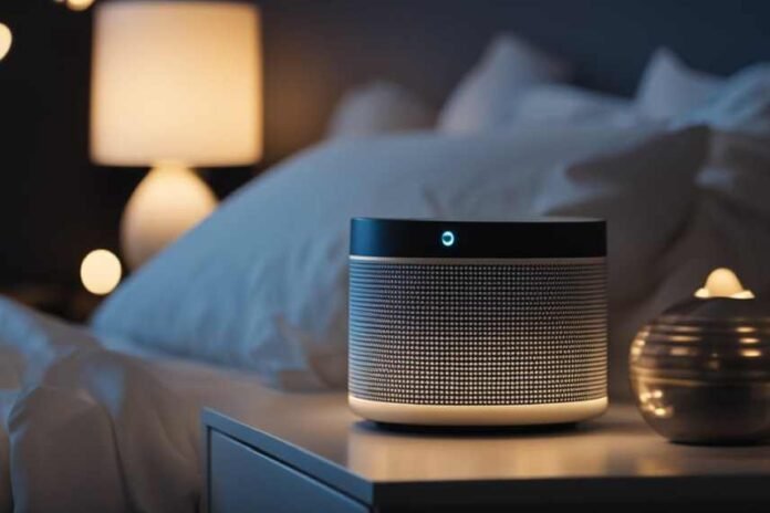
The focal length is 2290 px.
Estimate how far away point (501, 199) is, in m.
1.933
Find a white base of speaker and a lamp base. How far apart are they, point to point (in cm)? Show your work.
White base of speaker: at (478, 414), depth ≈ 154.5 cm
Lamp base: at (163, 211), depth ≈ 332.9 cm
Difference across the image ≈ 42.2 cm
Depth difference = 332.9 − 154.5 = 178.4 cm
Distance = √(difference across the image² + depth difference²) = √(42.2² + 178.4²) = 183.3 cm
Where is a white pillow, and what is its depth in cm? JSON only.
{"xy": [301, 242], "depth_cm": 203.8}
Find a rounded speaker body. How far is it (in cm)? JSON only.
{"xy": [477, 321], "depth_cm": 154.5}
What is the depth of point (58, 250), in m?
3.629
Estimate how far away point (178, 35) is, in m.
3.377
